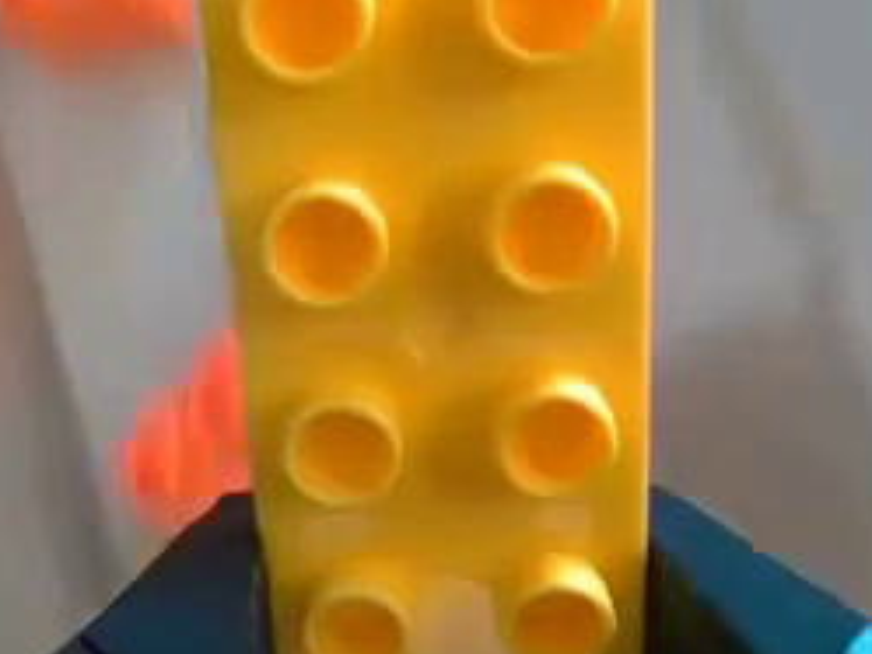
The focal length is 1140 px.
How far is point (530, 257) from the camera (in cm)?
8.2
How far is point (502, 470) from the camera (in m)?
0.086
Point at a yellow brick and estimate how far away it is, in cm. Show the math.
Location: (425, 12)
Edge pixels: (235, 297), (651, 269)
Size in pixels = √((651 - 235)² + (297 - 269)²) = 417 px
True size ≈ 3.1 cm
Depth = focal length · true size / size in pixels = 1140 · 3.1 / 417 = 8.5 cm
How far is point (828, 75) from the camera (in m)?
0.177
